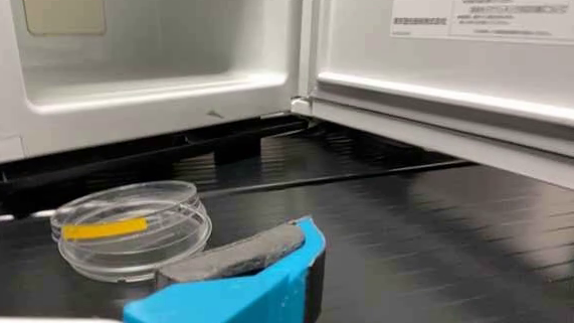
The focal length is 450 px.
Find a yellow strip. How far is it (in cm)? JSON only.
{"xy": [72, 232], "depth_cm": 25.5}
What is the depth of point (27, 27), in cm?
57.6
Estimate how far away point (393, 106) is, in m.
0.383
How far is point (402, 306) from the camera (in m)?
0.231
